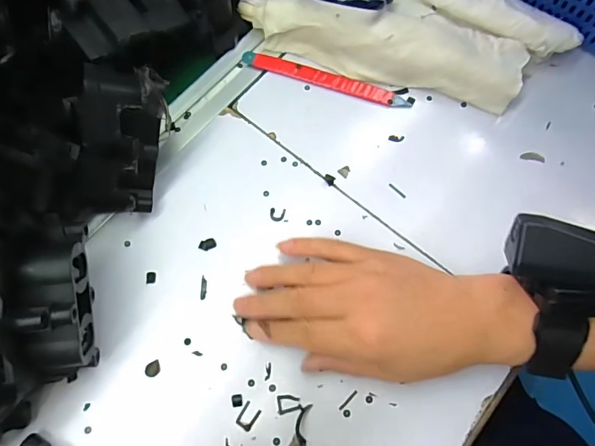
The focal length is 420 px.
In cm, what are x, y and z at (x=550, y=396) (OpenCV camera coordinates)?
(24.5, 16.8, 41.1)

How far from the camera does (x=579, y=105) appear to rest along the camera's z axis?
364mm

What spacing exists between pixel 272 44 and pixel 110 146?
177mm

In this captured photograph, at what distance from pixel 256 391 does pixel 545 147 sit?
0.991 ft

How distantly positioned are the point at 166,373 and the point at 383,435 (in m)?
0.155

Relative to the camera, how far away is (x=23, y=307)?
0.246 meters

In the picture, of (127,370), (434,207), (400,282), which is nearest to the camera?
(400,282)

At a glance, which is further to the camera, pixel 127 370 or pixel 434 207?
pixel 434 207

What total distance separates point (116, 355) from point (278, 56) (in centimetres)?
28.0

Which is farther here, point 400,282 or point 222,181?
point 222,181

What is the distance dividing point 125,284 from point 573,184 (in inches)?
14.16

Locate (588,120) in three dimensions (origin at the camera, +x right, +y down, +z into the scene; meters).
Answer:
(0.246, -0.087, 0.359)

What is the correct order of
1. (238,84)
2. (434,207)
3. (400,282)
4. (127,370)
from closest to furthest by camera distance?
(400,282) < (127,370) < (434,207) < (238,84)

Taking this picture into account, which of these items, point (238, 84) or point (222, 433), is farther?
point (238, 84)

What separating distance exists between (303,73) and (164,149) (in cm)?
13.7

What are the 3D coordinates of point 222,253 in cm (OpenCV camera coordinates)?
(-5.7, 2.4, 32.6)

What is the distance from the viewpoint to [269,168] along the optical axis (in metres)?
0.348

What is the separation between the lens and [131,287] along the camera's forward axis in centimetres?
31.7

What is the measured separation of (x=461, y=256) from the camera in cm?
32.1

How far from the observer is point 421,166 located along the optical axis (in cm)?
34.7

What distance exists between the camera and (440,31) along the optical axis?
35.3 centimetres

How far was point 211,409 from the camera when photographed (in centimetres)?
29.1

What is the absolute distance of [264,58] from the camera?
37.8 centimetres
